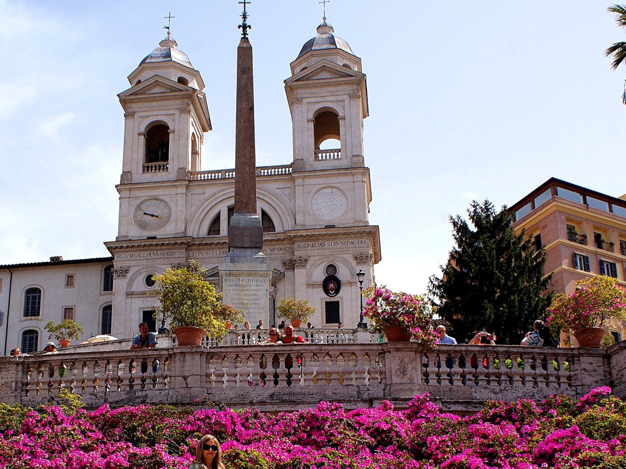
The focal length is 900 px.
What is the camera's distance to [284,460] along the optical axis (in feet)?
35.1

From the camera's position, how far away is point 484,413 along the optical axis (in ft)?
42.0

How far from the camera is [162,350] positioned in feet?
47.4

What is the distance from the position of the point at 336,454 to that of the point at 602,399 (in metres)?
4.07

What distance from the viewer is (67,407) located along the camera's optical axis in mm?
13292

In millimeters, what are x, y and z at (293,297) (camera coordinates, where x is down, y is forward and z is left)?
(3922, 55896, 1189)

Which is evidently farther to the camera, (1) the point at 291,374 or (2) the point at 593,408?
(1) the point at 291,374

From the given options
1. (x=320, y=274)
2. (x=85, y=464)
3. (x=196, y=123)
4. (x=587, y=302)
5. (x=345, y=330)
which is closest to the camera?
(x=85, y=464)

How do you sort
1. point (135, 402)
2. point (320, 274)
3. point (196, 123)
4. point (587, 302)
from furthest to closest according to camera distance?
point (196, 123) → point (320, 274) → point (587, 302) → point (135, 402)

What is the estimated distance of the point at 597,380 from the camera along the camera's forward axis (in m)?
14.4

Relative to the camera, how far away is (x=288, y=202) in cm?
6007

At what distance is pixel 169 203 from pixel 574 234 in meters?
27.6

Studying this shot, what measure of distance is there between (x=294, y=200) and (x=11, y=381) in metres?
45.6

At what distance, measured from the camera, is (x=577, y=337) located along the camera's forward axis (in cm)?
1636

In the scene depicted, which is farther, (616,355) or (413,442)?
(616,355)

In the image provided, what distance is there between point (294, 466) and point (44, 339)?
54.2m

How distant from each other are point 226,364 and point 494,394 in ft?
14.1

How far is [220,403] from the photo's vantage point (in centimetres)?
1396

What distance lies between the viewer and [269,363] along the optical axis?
1443 centimetres

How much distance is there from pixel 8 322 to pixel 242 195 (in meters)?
30.8

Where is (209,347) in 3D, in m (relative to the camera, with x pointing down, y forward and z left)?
(1.85, 14.56, 1.69)

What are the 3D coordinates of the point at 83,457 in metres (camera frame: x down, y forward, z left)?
(2.63, 10.46, 2.70)

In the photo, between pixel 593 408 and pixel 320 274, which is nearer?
pixel 593 408
